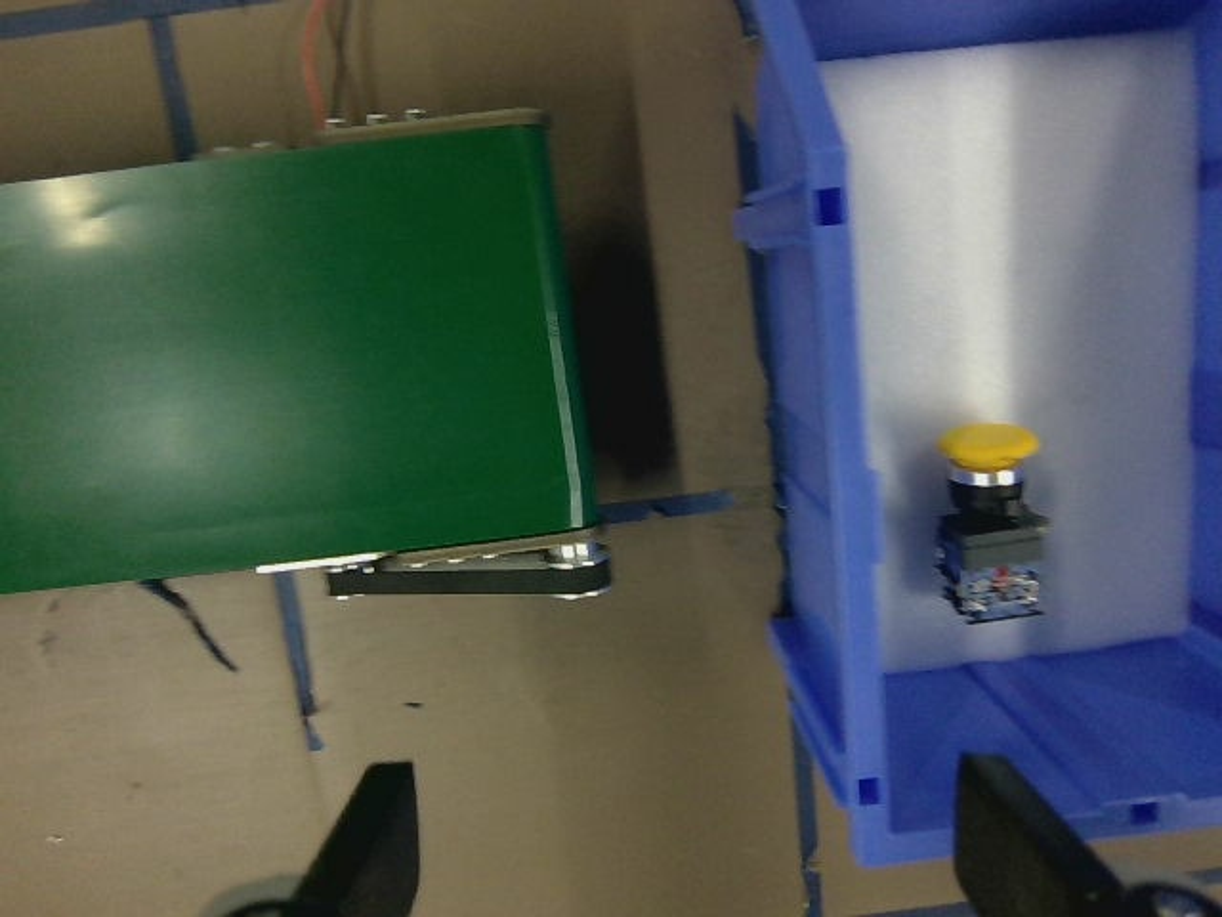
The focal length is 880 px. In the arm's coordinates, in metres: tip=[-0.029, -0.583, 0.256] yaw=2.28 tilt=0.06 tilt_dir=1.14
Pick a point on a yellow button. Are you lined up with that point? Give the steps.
Yellow button: at (978, 447)
Where the gripper would land: (628, 501)
Error right in the image ~ 0.140 m
Error up in the image ~ 0.031 m
Image right, in the arm's axes = (cos(yaw), sin(yaw)) = (cos(2.28), sin(2.28)) = (-0.651, 0.759)
Image up, in the arm's axes = (-sin(yaw), cos(yaw)) = (-0.759, -0.651)
Move = error right * image right + error up * image up = 0.140 * (-0.651, 0.759) + 0.031 * (-0.759, -0.651) = (-0.115, 0.086) m
Goal = tip + move = (-0.029, -0.583) + (-0.115, 0.086) = (-0.144, -0.497) m
Length of the move = sqrt((-0.115)**2 + 0.086**2) = 0.144 m
Lined up (within 0.02 m)? 0.144 >= 0.02, so no
